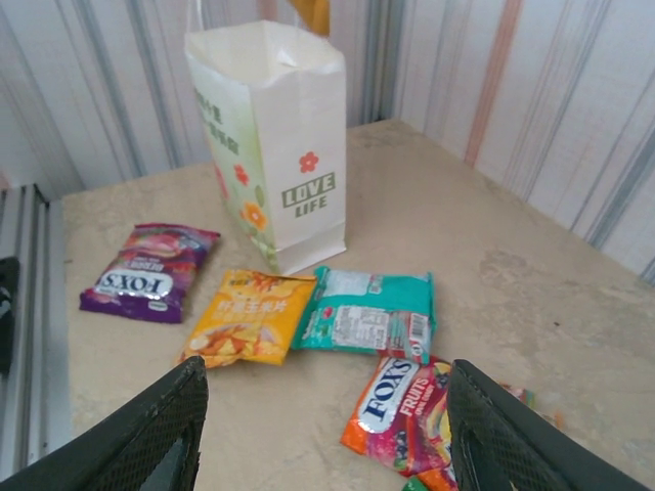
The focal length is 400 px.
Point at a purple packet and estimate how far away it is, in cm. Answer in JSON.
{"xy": [144, 285], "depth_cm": 49.7}
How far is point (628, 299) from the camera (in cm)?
51.8
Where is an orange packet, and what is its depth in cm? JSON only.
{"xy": [249, 322], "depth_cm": 45.5}
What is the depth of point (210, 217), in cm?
65.2
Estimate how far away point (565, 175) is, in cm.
60.5
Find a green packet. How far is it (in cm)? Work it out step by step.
Pixel: (358, 312)
Edges: (308, 304), (435, 319)
Size in the image = sqrt((435 - 308)**2 + (319 - 304)**2) = 128 px
True size ~ 14.8 cm
Distance = focal length * true size / size in the image = 400 * 14.8 / 128 = 46.2 cm
